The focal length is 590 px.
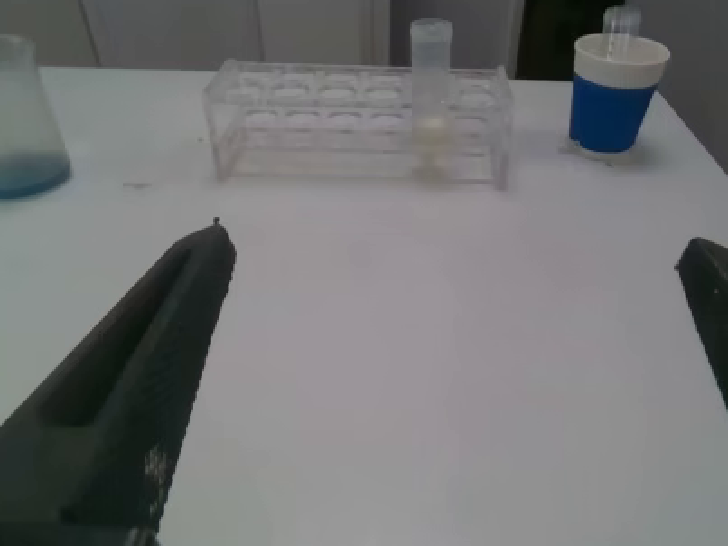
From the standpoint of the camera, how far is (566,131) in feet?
1.817

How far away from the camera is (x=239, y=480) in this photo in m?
0.282

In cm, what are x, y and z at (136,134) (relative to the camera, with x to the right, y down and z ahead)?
(-21.1, -12.9, 56.5)

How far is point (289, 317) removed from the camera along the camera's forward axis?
1.199 feet

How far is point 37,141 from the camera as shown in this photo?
1.526 ft

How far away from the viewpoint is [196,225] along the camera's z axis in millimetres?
446

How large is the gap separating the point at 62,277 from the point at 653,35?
150.1 centimetres

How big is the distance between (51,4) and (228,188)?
118.0 centimetres

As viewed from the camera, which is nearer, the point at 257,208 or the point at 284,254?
the point at 284,254

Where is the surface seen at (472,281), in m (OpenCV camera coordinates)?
(0.073, 0.005, 0.386)

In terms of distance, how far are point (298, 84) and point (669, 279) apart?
1.100ft

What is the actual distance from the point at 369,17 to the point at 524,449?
0.952m

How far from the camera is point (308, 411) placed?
0.311m

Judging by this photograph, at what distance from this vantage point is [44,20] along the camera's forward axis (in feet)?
4.510

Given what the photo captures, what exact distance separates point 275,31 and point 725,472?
4.202ft

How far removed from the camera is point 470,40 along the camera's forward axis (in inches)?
48.22

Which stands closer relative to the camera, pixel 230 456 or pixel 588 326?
pixel 230 456

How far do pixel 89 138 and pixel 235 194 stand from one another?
182 mm

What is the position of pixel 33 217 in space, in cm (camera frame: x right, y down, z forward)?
(-24.8, -4.1, 45.9)

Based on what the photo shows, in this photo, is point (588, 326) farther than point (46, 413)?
Yes

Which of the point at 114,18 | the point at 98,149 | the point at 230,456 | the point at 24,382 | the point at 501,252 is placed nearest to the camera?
the point at 230,456

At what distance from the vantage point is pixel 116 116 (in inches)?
23.37

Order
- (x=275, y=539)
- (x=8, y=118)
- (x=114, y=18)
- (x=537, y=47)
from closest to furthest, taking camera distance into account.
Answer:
(x=275, y=539) → (x=8, y=118) → (x=114, y=18) → (x=537, y=47)
